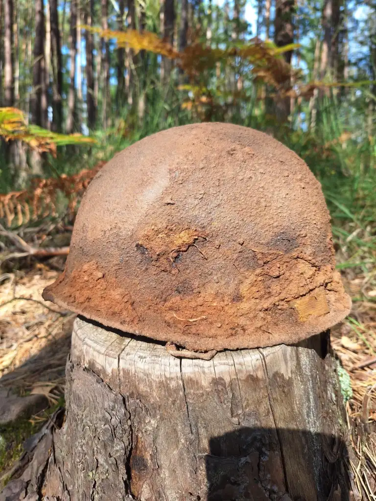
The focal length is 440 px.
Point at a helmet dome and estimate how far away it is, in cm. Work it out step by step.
Location: (206, 243)
Endpoints: (73, 236), (331, 251)
Apparent size = √((331 − 73)² + (251 − 236)²) = 258 px
True size ≈ 24.5 cm
Distance from the camera = focal length × true size / apparent size = 440 × 24.5 / 258 = 41.8 cm
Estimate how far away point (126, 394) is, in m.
0.418
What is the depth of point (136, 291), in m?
0.415
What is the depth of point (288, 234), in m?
0.415
